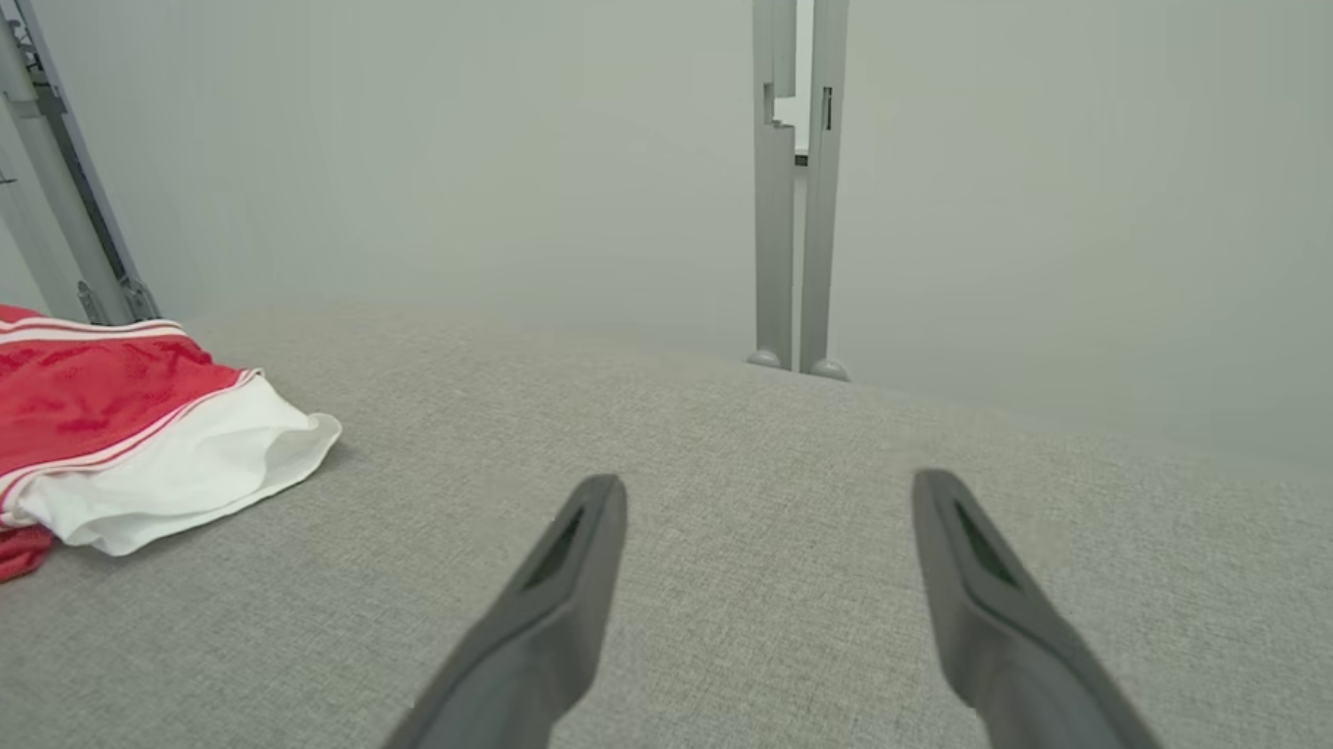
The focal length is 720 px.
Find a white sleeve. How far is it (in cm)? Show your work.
Position in the image: (245, 443)
Opposite edges: (52, 532), (310, 414)
Apparent size = √((310 − 52)² + (532 − 414)²) = 284 px
Actual size ≈ 12.3 cm
Depth = focal length × actual size ÷ apparent size = 720 × 12.3 ÷ 284 = 31.2 cm
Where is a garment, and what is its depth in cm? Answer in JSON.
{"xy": [43, 426], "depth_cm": 34.6}
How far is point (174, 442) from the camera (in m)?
0.367
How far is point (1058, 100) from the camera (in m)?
0.565
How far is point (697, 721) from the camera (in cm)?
22.5
